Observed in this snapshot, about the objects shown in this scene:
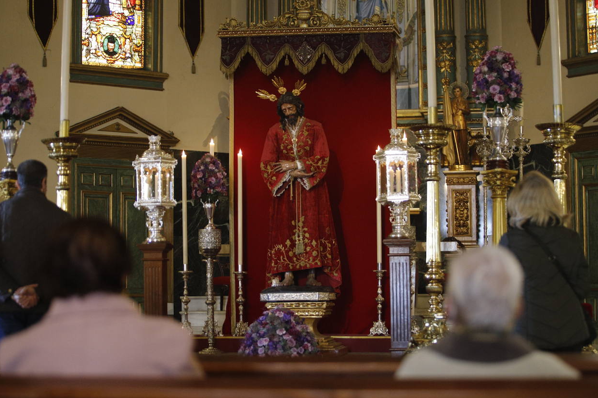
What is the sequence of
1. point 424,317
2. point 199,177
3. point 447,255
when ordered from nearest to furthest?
point 424,317 → point 199,177 → point 447,255

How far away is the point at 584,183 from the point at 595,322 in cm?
182

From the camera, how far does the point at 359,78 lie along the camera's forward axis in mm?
8241

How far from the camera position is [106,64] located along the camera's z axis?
1141cm

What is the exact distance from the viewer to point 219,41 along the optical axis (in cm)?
1173

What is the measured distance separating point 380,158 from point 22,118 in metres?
2.68

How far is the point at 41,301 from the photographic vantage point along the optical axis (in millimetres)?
4097

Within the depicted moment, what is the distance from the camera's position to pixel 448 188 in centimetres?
1097

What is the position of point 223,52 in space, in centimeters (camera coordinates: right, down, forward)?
(-74, -144, 821)

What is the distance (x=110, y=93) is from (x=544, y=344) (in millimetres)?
8476

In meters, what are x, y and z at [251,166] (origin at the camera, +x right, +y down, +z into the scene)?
(-0.47, -0.32, 8.29)

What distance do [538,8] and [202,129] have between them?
194 inches

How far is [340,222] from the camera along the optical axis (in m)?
8.03

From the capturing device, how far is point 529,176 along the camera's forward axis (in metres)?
3.82

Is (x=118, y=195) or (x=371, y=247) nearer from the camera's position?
(x=371, y=247)

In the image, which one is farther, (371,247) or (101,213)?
(101,213)

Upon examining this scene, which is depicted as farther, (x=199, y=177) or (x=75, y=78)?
(x=75, y=78)

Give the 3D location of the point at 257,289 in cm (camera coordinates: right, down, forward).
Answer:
(-40, 88, 812)

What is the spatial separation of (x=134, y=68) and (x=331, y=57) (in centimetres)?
415

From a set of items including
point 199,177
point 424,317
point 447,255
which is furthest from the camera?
point 447,255

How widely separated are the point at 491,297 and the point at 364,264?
608cm

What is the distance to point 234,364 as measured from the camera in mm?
2561

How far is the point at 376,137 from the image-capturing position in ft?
26.4
